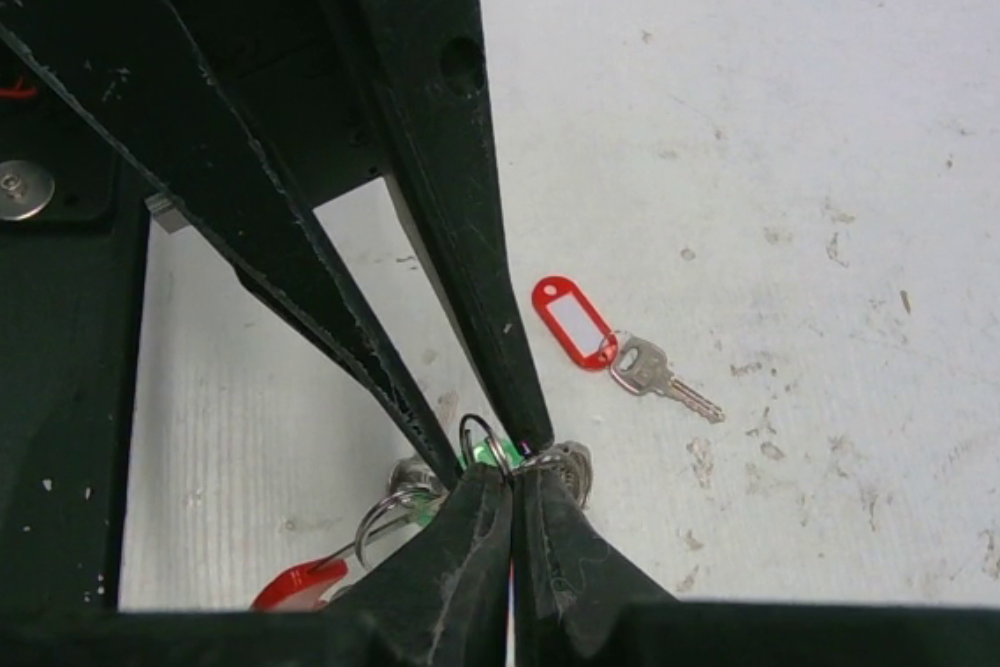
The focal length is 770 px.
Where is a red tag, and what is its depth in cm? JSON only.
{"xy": [560, 301], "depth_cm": 34.0}
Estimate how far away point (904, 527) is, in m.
0.323
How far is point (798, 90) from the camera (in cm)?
41.2
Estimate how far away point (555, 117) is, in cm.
38.2
